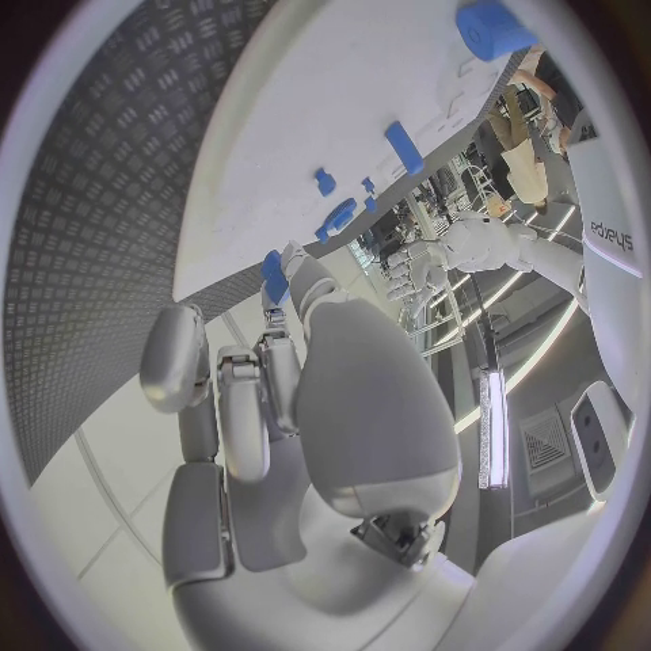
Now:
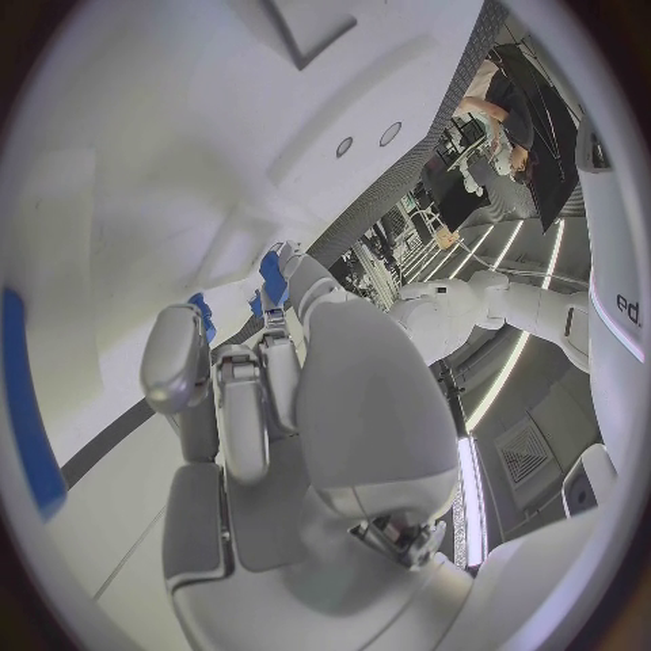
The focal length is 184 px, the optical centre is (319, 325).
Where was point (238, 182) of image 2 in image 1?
[410, 132]
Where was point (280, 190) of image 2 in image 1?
[415, 139]
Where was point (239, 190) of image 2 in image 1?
[409, 135]
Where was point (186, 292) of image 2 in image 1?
[370, 170]
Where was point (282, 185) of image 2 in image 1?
[417, 137]
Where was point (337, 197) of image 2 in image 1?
[426, 147]
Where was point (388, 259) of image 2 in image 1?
[442, 208]
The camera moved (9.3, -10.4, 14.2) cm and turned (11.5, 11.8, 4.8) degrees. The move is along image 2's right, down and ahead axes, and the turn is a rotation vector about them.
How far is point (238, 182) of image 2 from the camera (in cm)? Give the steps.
Same point in image 1: (410, 132)
Lens distortion: too large to triangulate
Estimated depth ≈ 6.7 cm
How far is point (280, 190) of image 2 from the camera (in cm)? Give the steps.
Same point in image 1: (415, 139)
Lens distortion: too large to triangulate
Estimated depth ≈ 9.3 cm
